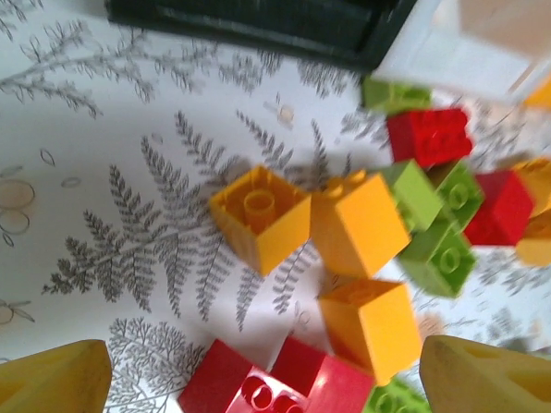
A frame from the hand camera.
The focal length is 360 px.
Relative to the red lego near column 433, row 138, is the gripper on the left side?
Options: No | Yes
Yes
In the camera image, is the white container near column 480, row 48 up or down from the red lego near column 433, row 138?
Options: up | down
up
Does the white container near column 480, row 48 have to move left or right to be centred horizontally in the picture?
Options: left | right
left
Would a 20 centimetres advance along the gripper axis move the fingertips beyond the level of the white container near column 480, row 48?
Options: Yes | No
Yes
